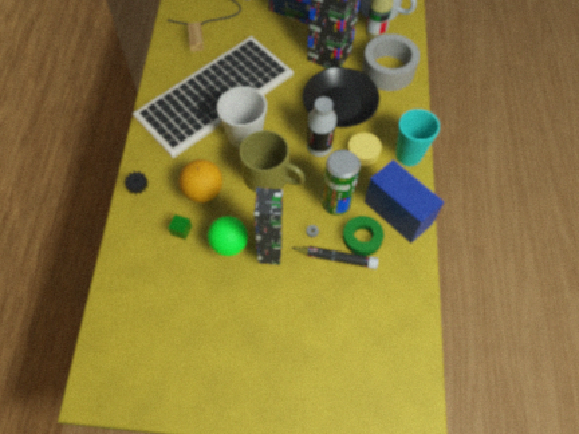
Q: Ranking the ball at pixel (227, 236) and the mug at pixel (267, 157) by distance from the camera, which comes out farther?
(A) the ball
(B) the mug
A: (B)
Q: how much further is the point at (245, 46) than the bottle at pixel (320, 127) from the cam
(A) 27.5 centimetres
(B) 11.6 centimetres
(C) 17.9 centimetres
A: (C)
Q: Depth estimate for the keyboard at pixel (201, 93), please.
(A) 111.1 centimetres
(B) 60.5 centimetres
A: (A)
Q: Checking: how far is the point at (329, 26) from the ball at pixel (227, 236)?
(A) 106.4 centimetres
(B) 28.8 centimetres
(C) 68.8 centimetres
(D) 44.6 centimetres
A: (D)
